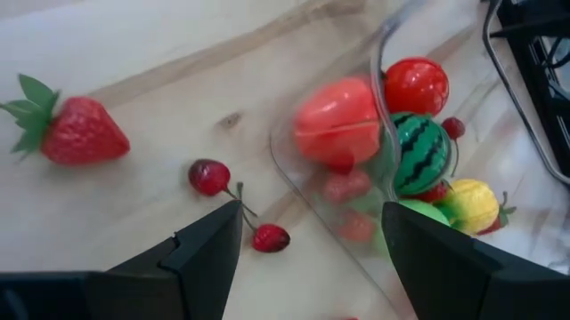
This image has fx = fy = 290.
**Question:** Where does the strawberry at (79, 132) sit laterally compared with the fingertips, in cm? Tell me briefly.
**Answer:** Maybe 9.7 centimetres left.

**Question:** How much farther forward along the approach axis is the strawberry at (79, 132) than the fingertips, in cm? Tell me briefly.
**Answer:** 2.0 centimetres.

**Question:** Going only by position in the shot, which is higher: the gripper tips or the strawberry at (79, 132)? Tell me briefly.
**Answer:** In the shot, the strawberry at (79, 132) appears higher than the gripper tips.

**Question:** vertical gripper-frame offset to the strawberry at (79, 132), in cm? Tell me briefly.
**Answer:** It's 2.7 centimetres up.

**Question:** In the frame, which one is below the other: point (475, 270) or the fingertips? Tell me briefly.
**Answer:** In the frame, point (475, 270) is below the fingertips.

